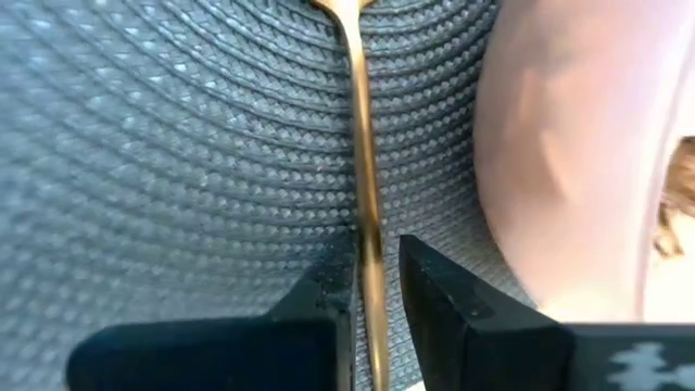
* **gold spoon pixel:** (362, 163)
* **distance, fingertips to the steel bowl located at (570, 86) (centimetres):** No steel bowl visible
